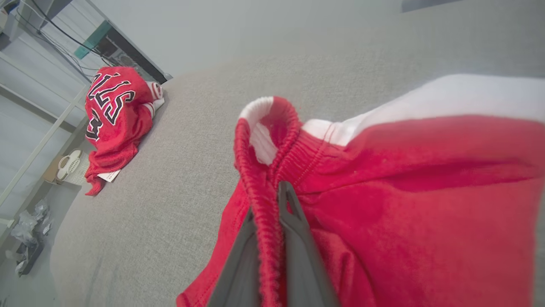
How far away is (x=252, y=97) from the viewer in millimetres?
254

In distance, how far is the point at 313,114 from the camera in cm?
19.0

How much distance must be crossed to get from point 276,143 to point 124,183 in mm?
291

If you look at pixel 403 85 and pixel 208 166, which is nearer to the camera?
pixel 403 85

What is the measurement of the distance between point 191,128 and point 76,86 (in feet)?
7.88

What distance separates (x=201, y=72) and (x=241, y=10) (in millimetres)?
321

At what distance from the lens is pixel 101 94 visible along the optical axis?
31.8 cm

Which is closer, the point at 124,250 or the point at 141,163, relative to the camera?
the point at 124,250

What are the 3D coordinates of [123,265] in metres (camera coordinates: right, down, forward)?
(-0.162, 0.102, 0.224)

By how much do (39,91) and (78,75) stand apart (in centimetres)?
78.4

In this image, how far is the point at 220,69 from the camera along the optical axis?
0.36 m

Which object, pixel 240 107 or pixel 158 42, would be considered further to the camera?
pixel 158 42

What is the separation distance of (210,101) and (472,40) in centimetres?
28.6

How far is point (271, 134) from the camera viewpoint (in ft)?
0.39

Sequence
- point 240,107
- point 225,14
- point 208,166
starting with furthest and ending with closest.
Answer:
point 225,14 → point 240,107 → point 208,166

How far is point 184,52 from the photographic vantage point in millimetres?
801

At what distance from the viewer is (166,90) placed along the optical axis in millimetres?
448

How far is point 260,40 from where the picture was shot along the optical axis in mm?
649

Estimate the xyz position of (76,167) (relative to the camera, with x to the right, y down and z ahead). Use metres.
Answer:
(-1.184, -0.024, 1.236)

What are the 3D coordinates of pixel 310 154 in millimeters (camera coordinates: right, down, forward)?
(22, -10, 122)

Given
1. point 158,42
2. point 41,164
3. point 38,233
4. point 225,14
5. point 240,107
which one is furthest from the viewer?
point 41,164

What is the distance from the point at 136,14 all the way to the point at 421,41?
0.91m

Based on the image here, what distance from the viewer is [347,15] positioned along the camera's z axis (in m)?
0.51
